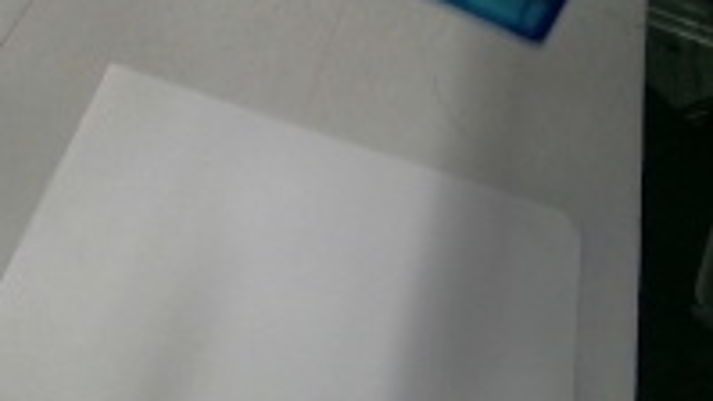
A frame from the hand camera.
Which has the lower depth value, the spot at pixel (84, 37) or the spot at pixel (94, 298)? Of the two, the spot at pixel (84, 37) and the spot at pixel (94, 298), the one nearest the camera is the spot at pixel (94, 298).
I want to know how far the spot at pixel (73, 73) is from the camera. In this image, the depth of the spot at pixel (73, 73) is roughly 8.7 in.
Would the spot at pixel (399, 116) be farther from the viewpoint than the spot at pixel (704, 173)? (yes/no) No.
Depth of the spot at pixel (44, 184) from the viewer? The distance between the camera and the spot at pixel (44, 184) comes out to 7.9 in.
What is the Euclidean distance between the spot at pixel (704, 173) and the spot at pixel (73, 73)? The vector from the spot at pixel (704, 173) to the spot at pixel (73, 73) has a length of 8.7 in.
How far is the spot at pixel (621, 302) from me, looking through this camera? The z-distance from the camera to the spot at pixel (621, 302) is 9.1 in.
